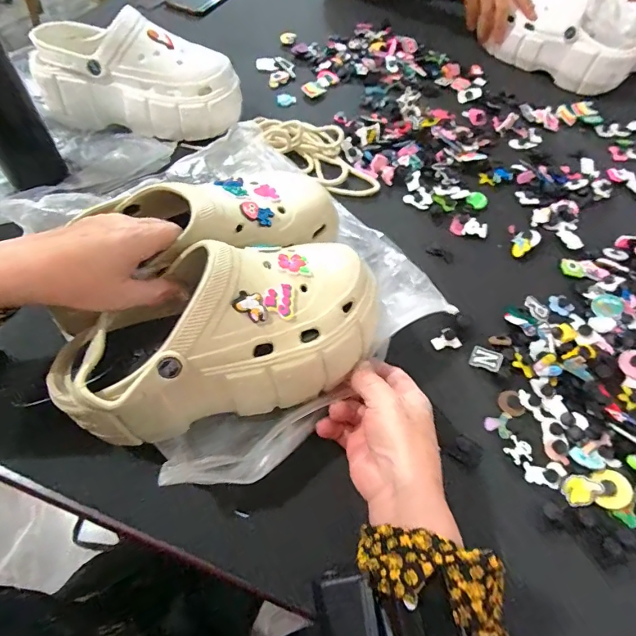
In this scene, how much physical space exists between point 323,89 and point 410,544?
613 mm

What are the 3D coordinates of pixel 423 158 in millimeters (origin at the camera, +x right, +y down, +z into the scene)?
(134, -202, 557)

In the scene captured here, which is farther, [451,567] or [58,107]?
[58,107]

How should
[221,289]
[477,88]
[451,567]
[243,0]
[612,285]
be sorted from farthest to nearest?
[243,0]
[477,88]
[612,285]
[221,289]
[451,567]

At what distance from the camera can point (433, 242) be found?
0.501m

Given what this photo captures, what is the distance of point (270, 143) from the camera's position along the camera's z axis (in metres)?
0.552

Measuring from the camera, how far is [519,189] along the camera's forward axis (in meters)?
0.545

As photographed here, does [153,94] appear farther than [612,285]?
Yes

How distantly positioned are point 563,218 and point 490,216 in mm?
86

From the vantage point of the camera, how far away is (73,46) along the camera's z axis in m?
0.562

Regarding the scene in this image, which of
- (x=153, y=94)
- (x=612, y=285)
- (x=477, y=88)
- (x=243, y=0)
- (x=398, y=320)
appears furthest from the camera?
(x=243, y=0)

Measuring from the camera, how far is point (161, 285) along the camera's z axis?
334 mm

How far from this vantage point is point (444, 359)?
1.380ft

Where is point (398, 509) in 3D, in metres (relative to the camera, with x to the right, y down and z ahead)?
(0.052, 0.123, 0.282)

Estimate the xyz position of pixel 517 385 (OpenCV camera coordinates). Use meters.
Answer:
(0.184, 0.062, 0.404)

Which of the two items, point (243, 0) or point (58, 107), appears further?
point (243, 0)

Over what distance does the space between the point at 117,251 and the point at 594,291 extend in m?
0.457

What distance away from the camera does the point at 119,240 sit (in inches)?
12.13

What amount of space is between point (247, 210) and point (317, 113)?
1.155 ft

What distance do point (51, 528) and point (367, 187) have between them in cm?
106.1

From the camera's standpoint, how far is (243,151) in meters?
0.539

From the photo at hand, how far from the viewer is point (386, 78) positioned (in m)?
0.659

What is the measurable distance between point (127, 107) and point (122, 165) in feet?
0.243
